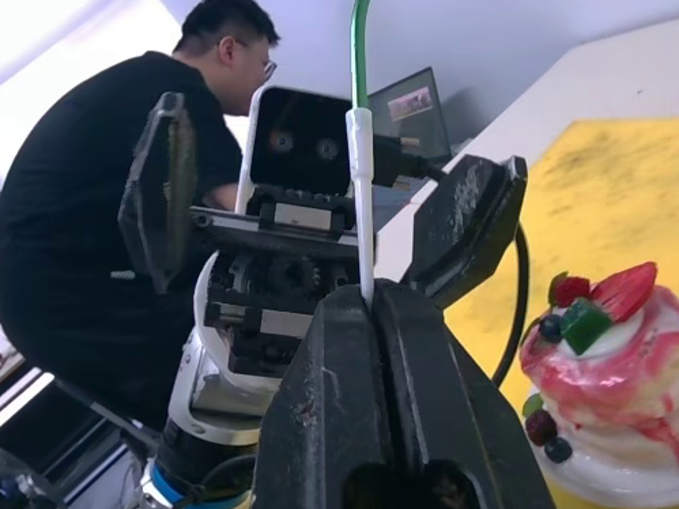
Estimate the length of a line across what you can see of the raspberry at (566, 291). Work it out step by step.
True span ≈ 1.6 cm
Edge pixels: (554, 291), (589, 291)
Span in pixels = 589 − 554 = 35 px
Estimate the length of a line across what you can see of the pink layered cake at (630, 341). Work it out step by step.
True span ≈ 9.4 cm
Edge pixels: (620, 464), (636, 268)
Span in pixels = √((636 − 620)² + (464 − 268)²) = 197 px
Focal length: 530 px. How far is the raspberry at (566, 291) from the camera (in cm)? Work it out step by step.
Depth = focal length × true span ÷ span in pixels = 530 × 1.6 ÷ 35 = 24.2 cm
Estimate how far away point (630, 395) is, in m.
0.23
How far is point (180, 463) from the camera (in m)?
0.28
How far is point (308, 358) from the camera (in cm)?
7.3
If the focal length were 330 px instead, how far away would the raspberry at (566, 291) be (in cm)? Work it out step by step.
Depth = focal length × true span ÷ span in pixels = 330 × 1.6 ÷ 35 = 15.1 cm
